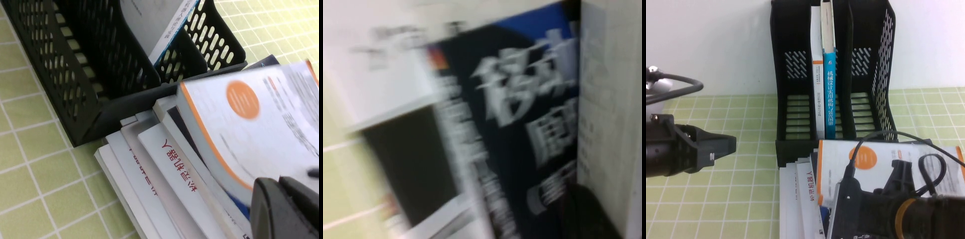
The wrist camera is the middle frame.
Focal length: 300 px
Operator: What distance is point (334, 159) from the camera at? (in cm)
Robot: 17.5 cm
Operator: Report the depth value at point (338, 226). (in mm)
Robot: 180 mm
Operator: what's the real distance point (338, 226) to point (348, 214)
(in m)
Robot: 0.009 m
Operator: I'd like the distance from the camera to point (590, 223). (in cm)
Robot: 8.4 cm
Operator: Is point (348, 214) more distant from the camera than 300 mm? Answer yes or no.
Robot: no
